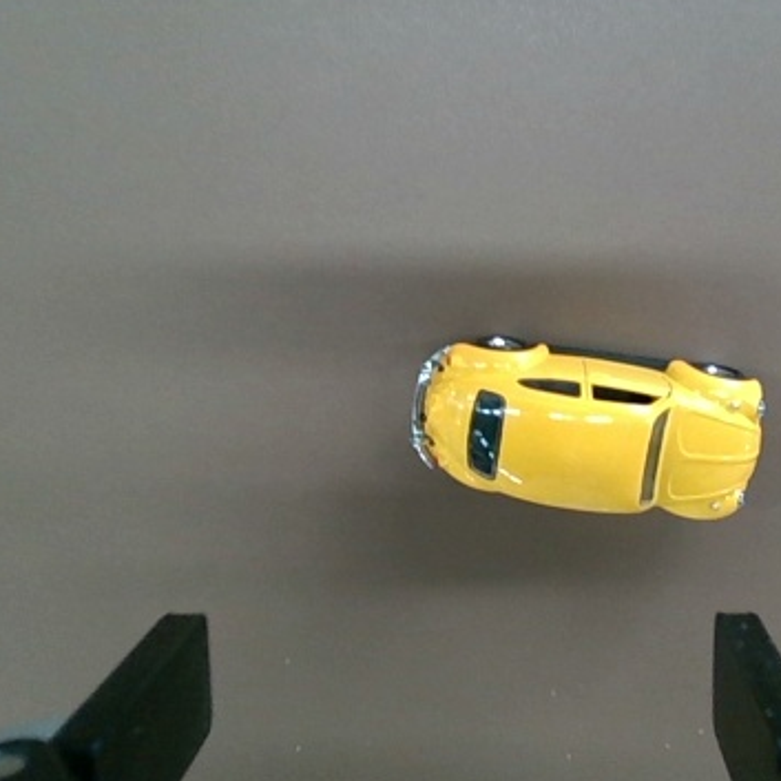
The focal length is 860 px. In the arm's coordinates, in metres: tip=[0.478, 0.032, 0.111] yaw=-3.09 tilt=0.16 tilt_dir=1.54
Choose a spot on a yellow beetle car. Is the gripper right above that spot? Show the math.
Yellow beetle car: pixel (547, 425)
Spot straight below the gripper: (486, 442)
Error right in the picture ≈ 0.018 m
Error up in the picture ≈ 0.006 m
Picture right, in the arm's axes = (cos(yaw), sin(yaw)) = (cos(-3.09), sin(-3.09)) = (-0.999, -0.052)
Picture up, in the arm's axes = (-sin(yaw), cos(yaw)) = (0.052, -0.999)
Move = error right × picture right + error up × picture up = 0.018 × (-0.999, -0.052) + 0.006 × (0.052, -0.999) = (-0.018, -0.007) m
Target = tip + move = (0.478, 0.032) + (-0.018, -0.007) = (0.460, 0.025) m
Distance to move = √((-0.018)² + (-0.007)²) = 0.019 m
Lined up (within 0.02 m)? 0.019 < 0.02, so yes
